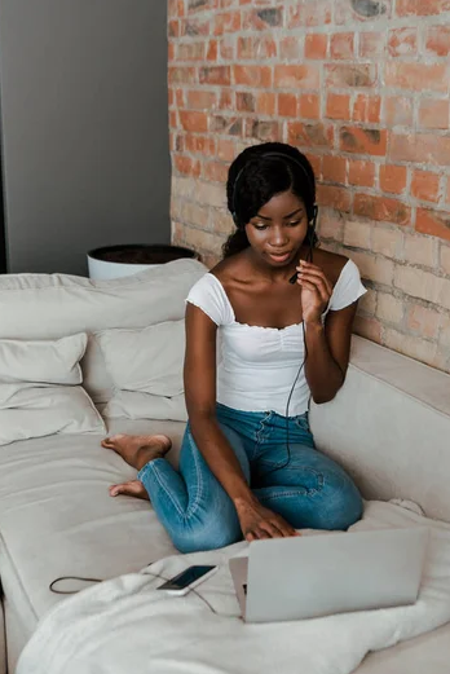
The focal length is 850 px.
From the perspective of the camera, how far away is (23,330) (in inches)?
101

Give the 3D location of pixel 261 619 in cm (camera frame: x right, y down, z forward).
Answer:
(6, 49, 148)

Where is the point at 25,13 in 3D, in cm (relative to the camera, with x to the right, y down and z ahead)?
(-75, -121, 321)

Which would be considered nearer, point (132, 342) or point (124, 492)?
point (124, 492)

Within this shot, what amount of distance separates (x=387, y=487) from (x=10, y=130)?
208cm

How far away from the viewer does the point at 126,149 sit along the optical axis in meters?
3.49

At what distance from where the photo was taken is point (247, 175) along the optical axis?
2.01 m

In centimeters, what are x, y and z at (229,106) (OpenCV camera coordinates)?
(2, -82, 304)

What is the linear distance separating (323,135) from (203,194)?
89 centimetres

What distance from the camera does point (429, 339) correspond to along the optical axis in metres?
2.25

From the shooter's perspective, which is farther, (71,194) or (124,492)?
(71,194)

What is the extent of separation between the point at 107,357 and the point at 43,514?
2.28 ft

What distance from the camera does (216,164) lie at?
3194 millimetres

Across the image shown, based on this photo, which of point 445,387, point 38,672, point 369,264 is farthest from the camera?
point 369,264

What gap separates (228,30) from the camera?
2990 millimetres

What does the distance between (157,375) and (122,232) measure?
43.4 inches

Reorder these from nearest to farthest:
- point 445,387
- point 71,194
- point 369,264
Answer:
point 445,387 → point 369,264 → point 71,194

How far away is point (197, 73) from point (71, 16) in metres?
0.53

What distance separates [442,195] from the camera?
2116 mm

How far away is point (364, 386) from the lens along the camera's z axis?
214 cm

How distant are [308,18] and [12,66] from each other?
1.27m

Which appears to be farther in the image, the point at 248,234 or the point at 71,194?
the point at 71,194

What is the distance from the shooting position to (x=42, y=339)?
8.49 ft
